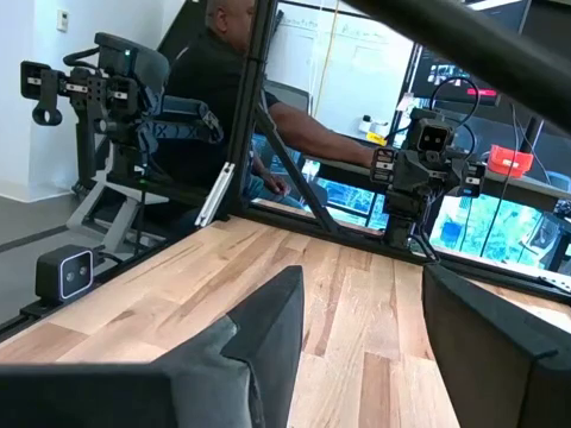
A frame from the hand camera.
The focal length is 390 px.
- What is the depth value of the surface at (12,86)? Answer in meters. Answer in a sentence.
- Looking through the camera, the surface at (12,86) is about 2.44 m away.
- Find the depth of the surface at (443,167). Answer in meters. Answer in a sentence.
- The surface at (443,167) appears at a camera distance of 0.60 m.
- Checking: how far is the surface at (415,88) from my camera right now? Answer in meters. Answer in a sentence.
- The camera's distance to the surface at (415,88) comes out to 1.41 m.
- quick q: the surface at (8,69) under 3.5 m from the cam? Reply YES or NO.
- YES
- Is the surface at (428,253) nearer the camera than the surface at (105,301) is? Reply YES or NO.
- NO
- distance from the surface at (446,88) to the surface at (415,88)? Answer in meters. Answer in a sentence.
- The Euclidean distance from the surface at (446,88) to the surface at (415,88) measures 0.20 m.
